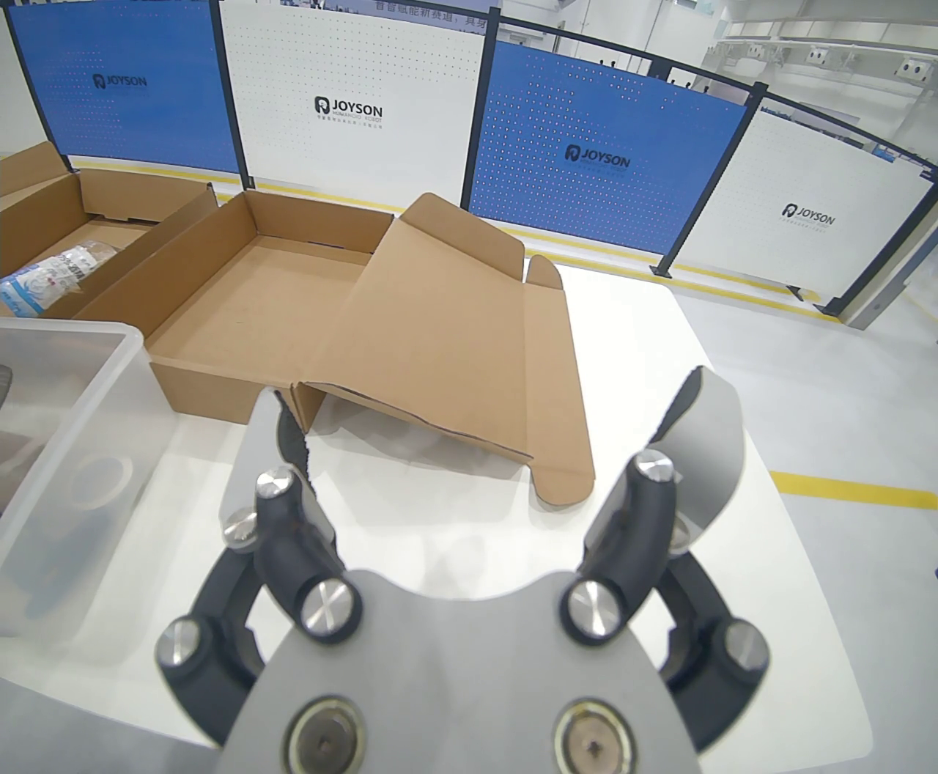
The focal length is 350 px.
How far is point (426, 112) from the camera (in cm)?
200.8
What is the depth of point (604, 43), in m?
1.790
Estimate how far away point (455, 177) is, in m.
2.262
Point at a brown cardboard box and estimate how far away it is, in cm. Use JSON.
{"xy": [275, 291], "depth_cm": 42.9}
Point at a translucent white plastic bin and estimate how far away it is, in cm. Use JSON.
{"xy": [86, 415], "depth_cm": 18.8}
